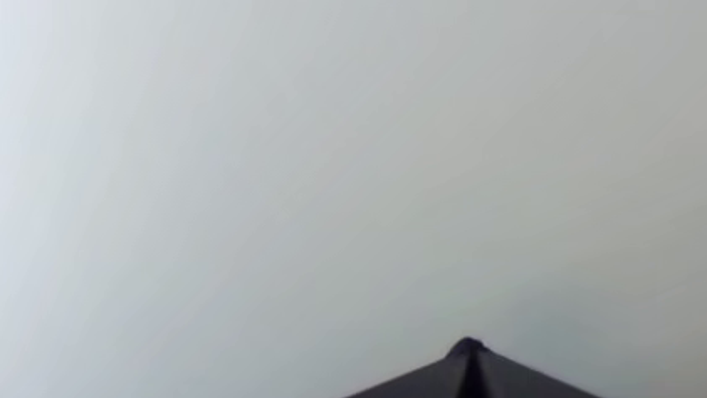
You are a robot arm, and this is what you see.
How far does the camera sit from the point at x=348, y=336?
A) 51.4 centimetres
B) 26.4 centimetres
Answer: A
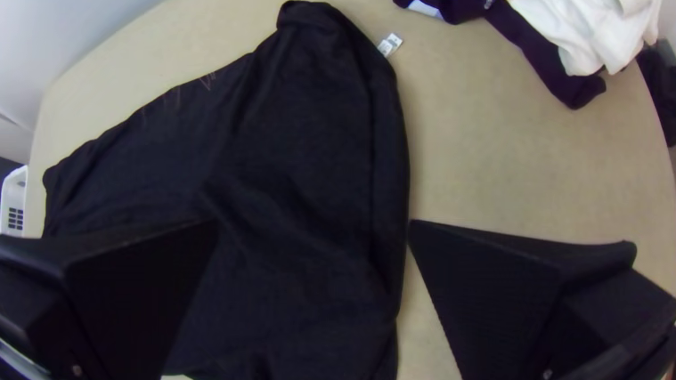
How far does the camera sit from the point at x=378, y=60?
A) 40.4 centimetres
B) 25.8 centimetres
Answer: B
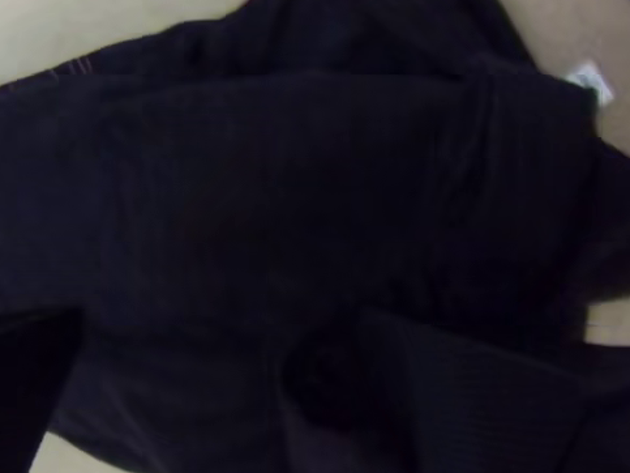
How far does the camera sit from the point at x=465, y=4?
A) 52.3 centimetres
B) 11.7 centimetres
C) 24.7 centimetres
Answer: B
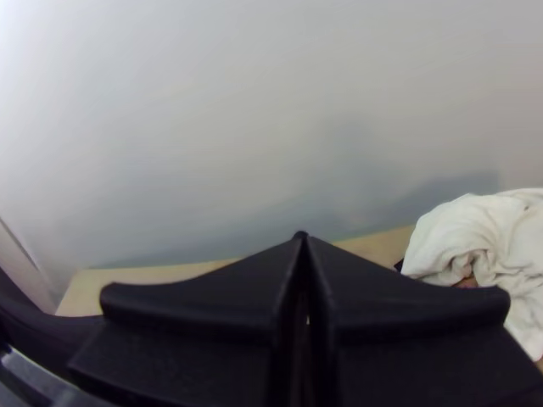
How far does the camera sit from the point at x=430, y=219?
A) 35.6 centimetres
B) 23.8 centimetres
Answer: A
